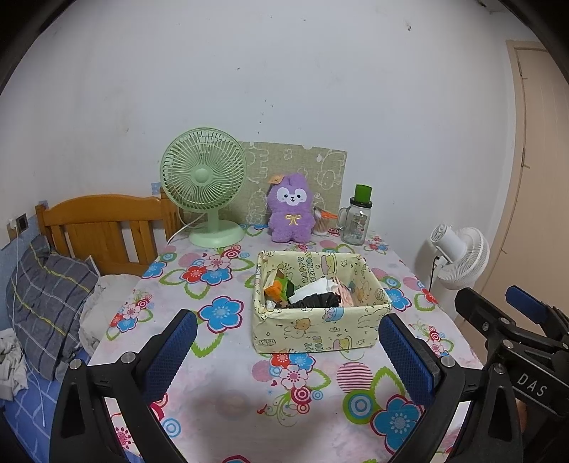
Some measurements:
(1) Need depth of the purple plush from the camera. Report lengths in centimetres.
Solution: 64.0 cm
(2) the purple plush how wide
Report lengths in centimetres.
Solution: 12.7 cm
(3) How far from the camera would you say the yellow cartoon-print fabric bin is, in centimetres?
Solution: 28.4 cm
